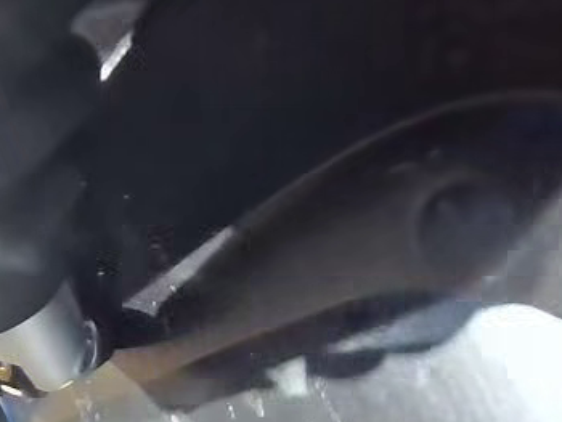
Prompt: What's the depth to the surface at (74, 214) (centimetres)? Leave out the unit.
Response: 10.5

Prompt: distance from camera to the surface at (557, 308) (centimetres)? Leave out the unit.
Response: 8.3

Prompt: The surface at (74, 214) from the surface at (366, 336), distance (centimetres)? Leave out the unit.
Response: 6.5

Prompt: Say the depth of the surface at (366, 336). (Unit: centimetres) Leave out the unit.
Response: 9.4

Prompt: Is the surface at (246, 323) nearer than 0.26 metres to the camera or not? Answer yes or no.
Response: Yes

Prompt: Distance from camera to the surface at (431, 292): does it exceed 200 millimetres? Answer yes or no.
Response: No

